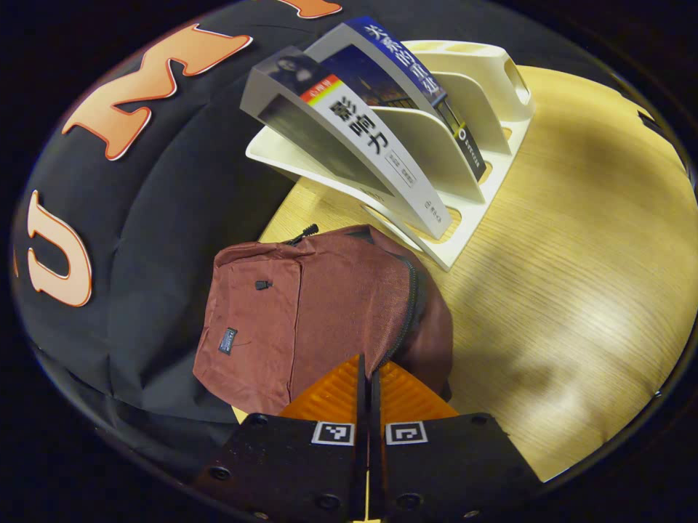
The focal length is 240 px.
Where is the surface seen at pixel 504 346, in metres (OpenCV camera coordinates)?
(0.140, 0.088, 0.162)

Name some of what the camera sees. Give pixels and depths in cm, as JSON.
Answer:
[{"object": "white bookshelf", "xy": [491, 126], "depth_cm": 18.4}, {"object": "maroon schoolbag", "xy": [303, 312], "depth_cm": 26.6}]

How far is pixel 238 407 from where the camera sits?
0.247 m

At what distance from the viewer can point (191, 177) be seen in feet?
1.172

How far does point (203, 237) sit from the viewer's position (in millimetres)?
442

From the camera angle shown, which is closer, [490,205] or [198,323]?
[490,205]

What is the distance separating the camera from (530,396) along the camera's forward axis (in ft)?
0.409

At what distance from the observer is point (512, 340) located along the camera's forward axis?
16.0 centimetres

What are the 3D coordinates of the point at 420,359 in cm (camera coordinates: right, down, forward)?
(5.1, 8.1, 14.9)

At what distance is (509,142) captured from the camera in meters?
0.214

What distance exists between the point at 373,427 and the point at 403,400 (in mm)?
24

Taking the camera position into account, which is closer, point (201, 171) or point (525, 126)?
point (525, 126)

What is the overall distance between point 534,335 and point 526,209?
14.6cm

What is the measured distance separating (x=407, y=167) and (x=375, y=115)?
57 millimetres

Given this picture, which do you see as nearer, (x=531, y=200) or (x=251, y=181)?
(x=531, y=200)

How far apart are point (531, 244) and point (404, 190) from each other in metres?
0.140

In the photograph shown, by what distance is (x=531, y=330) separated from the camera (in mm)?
151

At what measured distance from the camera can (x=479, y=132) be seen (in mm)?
208
